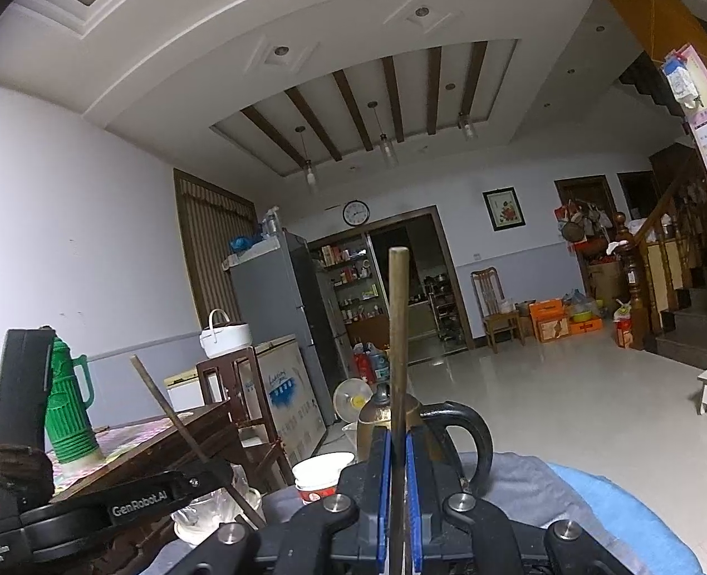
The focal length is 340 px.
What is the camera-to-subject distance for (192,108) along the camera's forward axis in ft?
6.81

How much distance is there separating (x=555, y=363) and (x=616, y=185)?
3387mm

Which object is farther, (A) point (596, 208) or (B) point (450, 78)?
(A) point (596, 208)

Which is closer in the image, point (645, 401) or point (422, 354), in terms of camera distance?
point (645, 401)

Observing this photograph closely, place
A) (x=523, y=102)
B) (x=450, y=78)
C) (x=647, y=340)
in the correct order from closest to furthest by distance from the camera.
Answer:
(x=647, y=340)
(x=450, y=78)
(x=523, y=102)

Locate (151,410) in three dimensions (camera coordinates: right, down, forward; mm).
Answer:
(-1224, 658, 1680)

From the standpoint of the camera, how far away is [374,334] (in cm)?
456.7

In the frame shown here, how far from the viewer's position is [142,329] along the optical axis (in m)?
1.85

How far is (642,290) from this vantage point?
2175 mm

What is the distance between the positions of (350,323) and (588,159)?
4336 mm

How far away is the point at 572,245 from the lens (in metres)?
4.13

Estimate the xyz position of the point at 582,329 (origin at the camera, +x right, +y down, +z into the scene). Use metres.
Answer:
(2.715, 0.410, 3.408)

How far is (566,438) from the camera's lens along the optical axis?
1423 mm

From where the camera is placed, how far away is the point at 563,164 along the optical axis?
412.3 cm

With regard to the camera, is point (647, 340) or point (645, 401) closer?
point (645, 401)

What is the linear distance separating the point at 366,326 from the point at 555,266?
9.127 ft

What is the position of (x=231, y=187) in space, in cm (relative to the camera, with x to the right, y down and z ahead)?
(-137.9, -115.5, 358.7)

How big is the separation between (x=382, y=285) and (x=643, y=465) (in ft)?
13.20

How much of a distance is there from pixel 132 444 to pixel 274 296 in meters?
2.34

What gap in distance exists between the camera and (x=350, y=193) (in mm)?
4713

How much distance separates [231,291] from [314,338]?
93.6cm

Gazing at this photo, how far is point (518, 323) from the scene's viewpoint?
396.3 centimetres

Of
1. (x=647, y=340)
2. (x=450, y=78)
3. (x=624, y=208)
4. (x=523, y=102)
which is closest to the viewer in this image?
(x=647, y=340)
